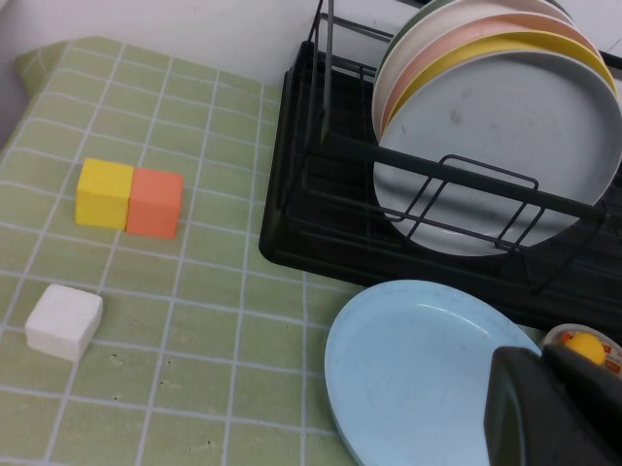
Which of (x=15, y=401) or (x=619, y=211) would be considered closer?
(x=15, y=401)

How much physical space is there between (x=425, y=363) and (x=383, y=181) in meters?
0.152

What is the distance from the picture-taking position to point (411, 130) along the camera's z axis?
0.471 meters

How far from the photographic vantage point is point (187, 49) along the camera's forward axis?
2.249ft

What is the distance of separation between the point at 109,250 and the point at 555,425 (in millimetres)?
417

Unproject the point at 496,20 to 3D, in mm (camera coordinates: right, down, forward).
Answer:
(143, -167, 449)

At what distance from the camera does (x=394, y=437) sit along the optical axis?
1.334 ft

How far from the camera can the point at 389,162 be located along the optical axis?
0.411 m

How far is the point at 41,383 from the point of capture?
36.6 cm

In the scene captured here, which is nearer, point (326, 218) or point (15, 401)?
point (15, 401)

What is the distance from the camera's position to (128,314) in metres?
0.418

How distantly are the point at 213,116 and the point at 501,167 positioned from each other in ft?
0.974

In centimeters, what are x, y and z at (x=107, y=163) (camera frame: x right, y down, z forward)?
(-15.8, -6.1, 46.6)

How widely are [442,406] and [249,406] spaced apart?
5.74 inches

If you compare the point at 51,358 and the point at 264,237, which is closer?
the point at 51,358

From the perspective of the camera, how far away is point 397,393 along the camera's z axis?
1.421 feet

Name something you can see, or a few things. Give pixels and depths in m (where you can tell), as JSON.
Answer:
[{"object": "white block", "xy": [64, 320], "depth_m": 0.371}, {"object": "light blue plate", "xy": [418, 369], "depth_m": 0.454}, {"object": "black wire rack", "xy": [291, 193]}]

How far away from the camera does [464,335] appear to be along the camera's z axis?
0.493 metres
